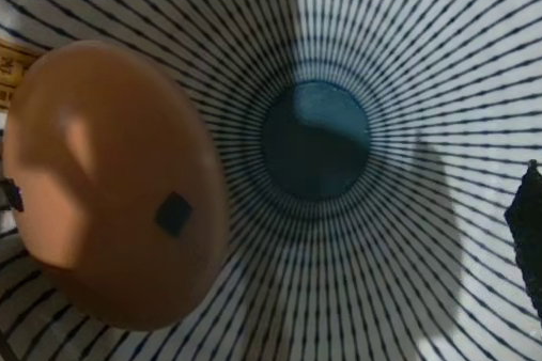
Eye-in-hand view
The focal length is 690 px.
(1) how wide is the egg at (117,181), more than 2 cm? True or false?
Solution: true
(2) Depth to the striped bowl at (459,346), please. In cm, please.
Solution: 18.0
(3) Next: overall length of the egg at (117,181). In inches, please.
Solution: 2.2
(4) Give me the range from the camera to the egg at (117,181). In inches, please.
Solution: 4.6
